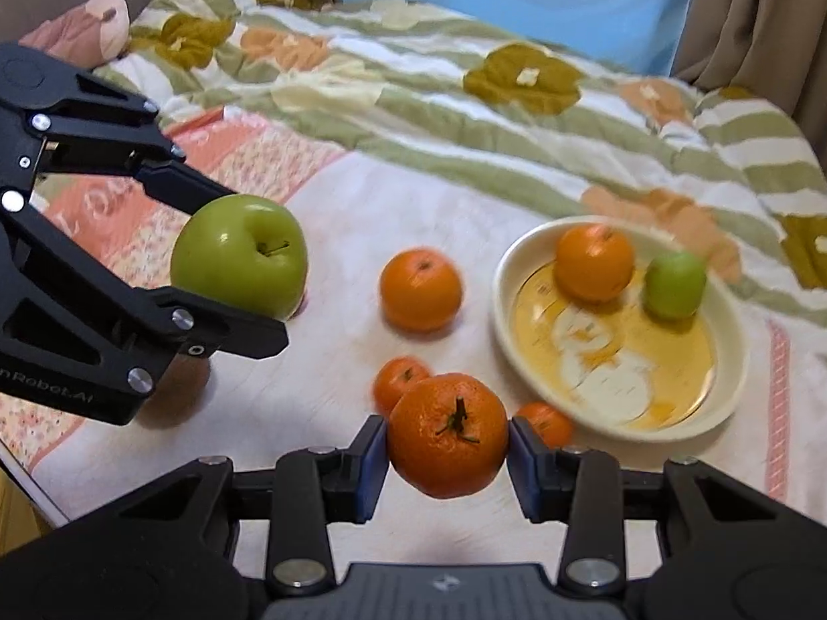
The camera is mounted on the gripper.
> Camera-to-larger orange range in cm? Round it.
around 32 centimeters
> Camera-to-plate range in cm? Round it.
around 31 centimeters
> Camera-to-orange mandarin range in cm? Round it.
around 13 centimeters
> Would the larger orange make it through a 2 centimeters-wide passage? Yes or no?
no
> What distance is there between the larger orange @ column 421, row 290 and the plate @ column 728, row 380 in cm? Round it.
around 23 centimeters
